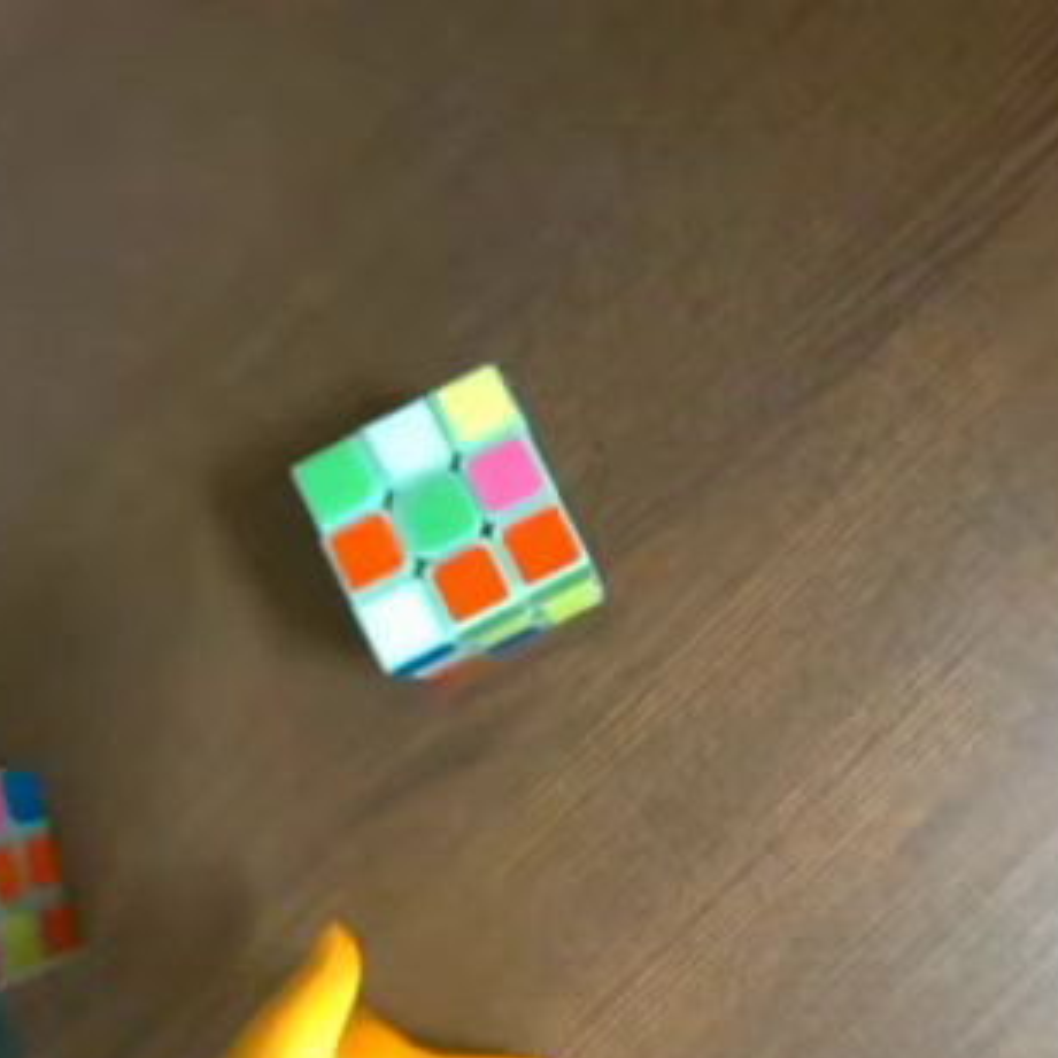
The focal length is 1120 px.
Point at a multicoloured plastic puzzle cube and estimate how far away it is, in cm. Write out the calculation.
Pixel: (463, 566)
Opposite edges: (339, 582), (548, 483)
Size in the image = √((548 − 339)² + (582 − 483)²) = 231 px
Actual size ≈ 5.5 cm
Distance from the camera = focal length × actual size / size in the image = 1120 × 5.5 / 231 = 26.7 cm
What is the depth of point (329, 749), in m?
0.32
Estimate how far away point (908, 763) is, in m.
0.30
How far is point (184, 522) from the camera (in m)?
0.33
